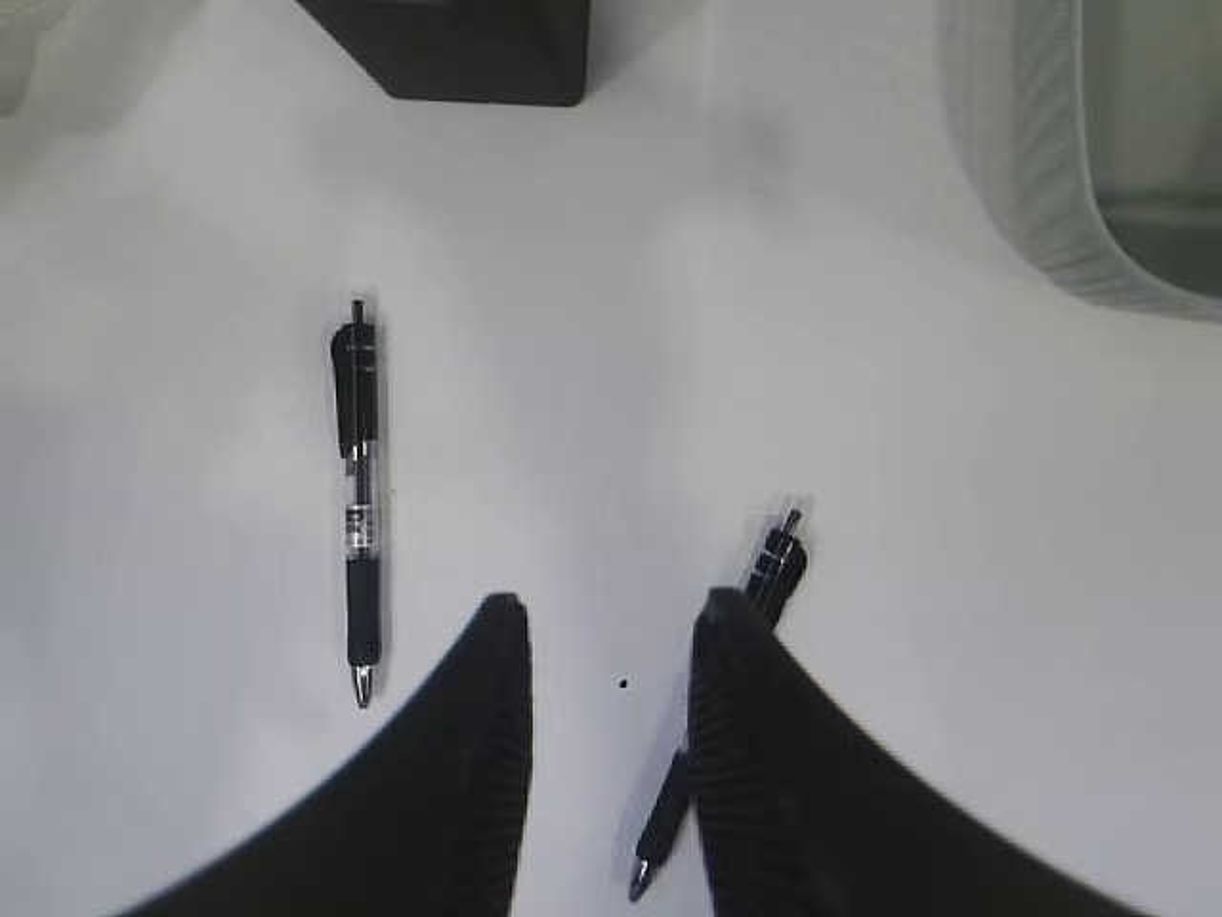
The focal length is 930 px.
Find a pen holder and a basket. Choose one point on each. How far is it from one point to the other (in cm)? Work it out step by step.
Pen holder: pixel (461, 46), depth ≈ 29.0 cm
Basket: pixel (1051, 191), depth ≈ 25.6 cm
Gap across the image ≈ 17.4 cm
Depth gap = 29.0 − 25.6 = 3.4 cm
Total distance = √(gap across the image² + depth gap²) = √(17.4² + 3.4²) = 17.7 cm
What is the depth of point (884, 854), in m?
0.07
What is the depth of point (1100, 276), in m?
0.27
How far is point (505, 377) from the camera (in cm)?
34.2
